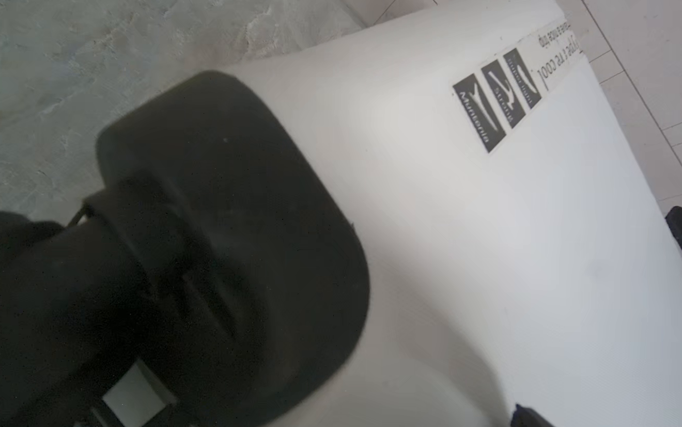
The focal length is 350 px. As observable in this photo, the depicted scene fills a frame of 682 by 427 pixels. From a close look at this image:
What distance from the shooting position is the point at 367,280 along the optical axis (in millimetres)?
87

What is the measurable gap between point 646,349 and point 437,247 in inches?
6.64

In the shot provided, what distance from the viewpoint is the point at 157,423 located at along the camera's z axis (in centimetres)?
8.2

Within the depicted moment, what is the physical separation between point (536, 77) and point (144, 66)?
28.3 cm

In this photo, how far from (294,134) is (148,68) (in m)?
0.260

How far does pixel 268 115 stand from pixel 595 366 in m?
0.158

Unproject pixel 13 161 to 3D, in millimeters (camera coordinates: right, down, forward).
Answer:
(-204, -30, 222)

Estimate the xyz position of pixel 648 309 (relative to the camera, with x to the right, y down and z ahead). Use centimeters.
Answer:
(18.2, 5.3, 19.8)

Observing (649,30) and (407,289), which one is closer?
(407,289)

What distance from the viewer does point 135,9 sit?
29.4 cm

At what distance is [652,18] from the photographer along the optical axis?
0.408m

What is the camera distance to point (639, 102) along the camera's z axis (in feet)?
1.597

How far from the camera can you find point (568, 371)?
0.125 meters

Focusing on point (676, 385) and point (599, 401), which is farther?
point (676, 385)

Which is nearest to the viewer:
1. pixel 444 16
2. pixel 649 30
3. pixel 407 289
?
pixel 407 289

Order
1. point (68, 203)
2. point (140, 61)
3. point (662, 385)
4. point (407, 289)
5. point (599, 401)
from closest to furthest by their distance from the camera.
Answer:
point (407, 289) < point (599, 401) < point (662, 385) < point (68, 203) < point (140, 61)

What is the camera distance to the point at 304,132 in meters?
0.091

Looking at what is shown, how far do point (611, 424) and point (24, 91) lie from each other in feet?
1.206

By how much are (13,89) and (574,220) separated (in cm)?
34.1

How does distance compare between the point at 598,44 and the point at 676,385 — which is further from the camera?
the point at 598,44

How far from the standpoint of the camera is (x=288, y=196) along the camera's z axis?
0.274 ft

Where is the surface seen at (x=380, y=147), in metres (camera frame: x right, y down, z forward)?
(0.011, -0.017, 0.101)

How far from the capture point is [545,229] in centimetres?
14.6
